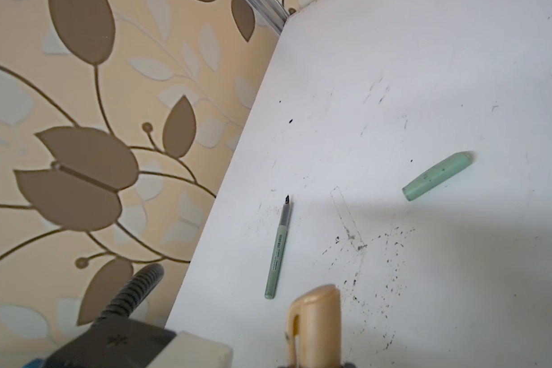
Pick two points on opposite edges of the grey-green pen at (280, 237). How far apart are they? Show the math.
Real size ~ 12.1 cm
Opposite edges: (268, 299), (289, 196)
Apparent size = sqrt((289 - 268)**2 + (299 - 196)**2) = 105 px
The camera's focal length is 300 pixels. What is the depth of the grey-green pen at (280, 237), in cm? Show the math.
Distance = focal length * real size / apparent size = 300 * 12.1 / 105 = 34.6 cm
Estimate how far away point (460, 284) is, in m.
0.219
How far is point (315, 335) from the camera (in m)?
0.083
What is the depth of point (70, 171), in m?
0.452
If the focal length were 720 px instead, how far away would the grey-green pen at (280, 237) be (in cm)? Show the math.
Distance = focal length * real size / apparent size = 720 * 12.1 / 105 = 83.0 cm
